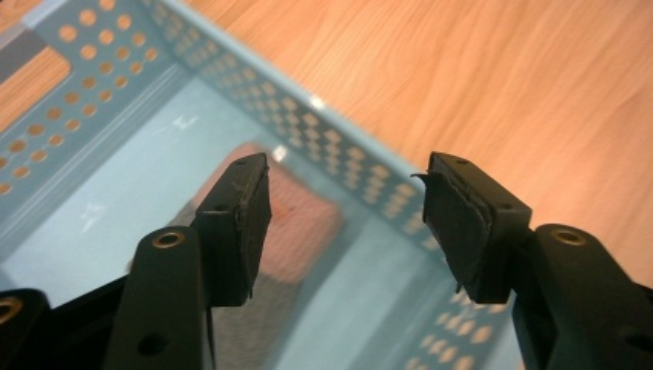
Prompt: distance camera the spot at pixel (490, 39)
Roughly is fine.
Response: 11 inches

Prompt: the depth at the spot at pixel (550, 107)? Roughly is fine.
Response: 10 inches

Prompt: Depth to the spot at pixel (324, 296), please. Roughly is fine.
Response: 8 inches

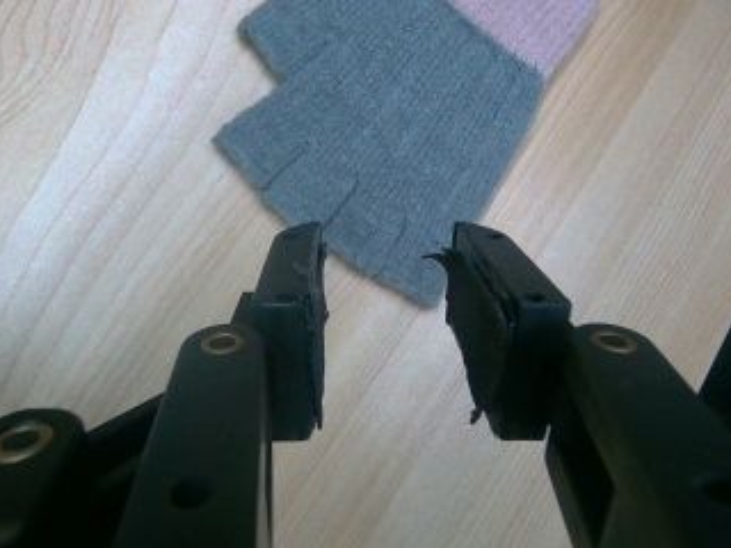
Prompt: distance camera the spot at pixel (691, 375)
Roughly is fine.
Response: 8 inches

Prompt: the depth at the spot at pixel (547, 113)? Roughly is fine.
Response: 8 inches

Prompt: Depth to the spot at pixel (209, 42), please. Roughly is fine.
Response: 7 inches

